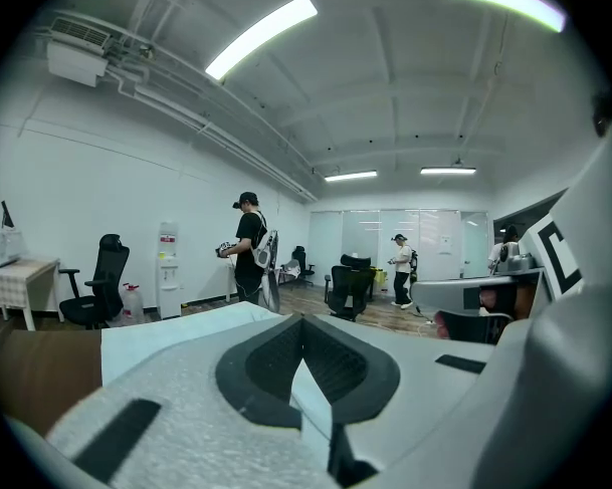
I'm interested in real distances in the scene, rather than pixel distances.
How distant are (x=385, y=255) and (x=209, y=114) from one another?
4.86 m

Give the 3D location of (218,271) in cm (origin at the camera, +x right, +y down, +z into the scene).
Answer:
(-155.4, 49.5, 246.5)

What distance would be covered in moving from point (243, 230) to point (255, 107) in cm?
254.8

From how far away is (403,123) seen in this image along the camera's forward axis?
223.0 centimetres

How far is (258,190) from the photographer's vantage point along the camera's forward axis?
325.9 centimetres

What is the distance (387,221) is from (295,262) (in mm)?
2765

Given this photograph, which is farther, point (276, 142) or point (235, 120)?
point (276, 142)

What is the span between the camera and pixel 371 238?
4.06 metres

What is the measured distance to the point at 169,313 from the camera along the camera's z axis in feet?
5.01

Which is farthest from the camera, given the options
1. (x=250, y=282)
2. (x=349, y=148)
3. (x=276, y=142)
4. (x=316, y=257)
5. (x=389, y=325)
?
(x=316, y=257)

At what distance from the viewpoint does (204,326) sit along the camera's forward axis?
535 mm

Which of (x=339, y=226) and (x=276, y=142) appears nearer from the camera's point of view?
(x=276, y=142)

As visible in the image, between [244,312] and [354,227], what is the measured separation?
4.05 metres

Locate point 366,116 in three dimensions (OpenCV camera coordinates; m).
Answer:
(1.185, -2.443, 2.296)

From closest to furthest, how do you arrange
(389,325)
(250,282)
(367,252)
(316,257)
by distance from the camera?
(250,282) < (389,325) < (367,252) < (316,257)

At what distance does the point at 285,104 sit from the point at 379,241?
386.0cm

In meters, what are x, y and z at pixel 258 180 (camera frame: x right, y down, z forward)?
(-1.079, -1.478, 3.229)

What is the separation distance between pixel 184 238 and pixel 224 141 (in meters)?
1.64

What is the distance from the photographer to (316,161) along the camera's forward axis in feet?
12.20

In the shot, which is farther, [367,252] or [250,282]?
[367,252]

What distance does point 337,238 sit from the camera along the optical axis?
454.5 centimetres

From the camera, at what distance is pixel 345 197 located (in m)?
4.47

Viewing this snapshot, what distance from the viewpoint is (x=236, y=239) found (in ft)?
9.24
